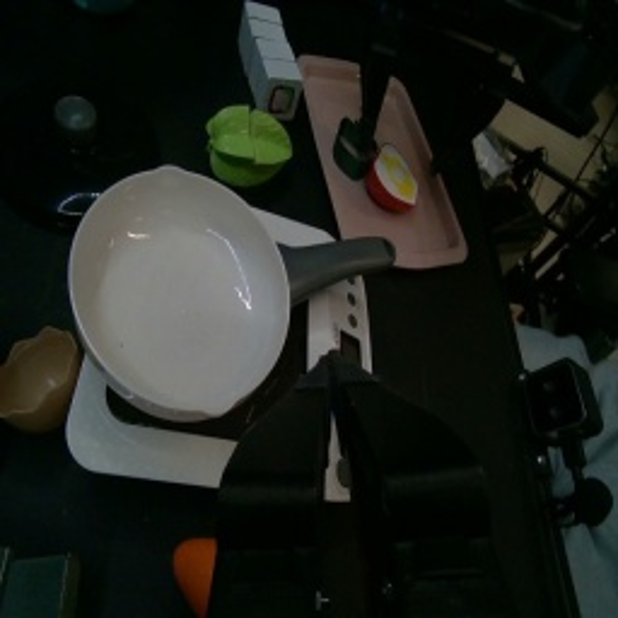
I need to know: is the white pan at (170, 290) over 3 in from the camera? (yes/no)
yes
I need to know: is the spot at pixel (114, 158) over 5.9 in from the camera? (yes/no)
yes
I need to know: is the spot at pixel (30, 496) over 10 in from the camera? (yes/no)
no
I need to know: is the spot at pixel (414, 112) over 32 in from the camera? (yes/no)
no
I need to know: is the spot at pixel (232, 37) over 6 in from the camera? (yes/no)
yes
I need to know: is the spot at pixel (539, 423) over 16 in from the camera? (yes/no)
no
